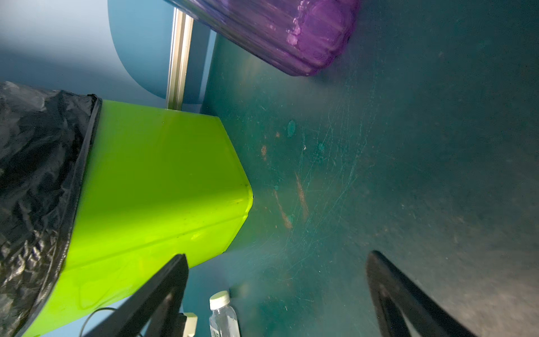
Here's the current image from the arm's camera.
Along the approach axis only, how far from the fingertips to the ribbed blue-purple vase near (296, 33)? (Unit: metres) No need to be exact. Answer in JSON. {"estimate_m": 0.12}
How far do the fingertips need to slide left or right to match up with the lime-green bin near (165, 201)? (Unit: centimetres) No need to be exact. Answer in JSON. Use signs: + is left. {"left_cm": 14}
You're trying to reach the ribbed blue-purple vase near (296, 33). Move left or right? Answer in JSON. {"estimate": "right"}
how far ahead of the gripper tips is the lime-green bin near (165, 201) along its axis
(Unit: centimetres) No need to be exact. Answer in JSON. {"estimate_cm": 13}
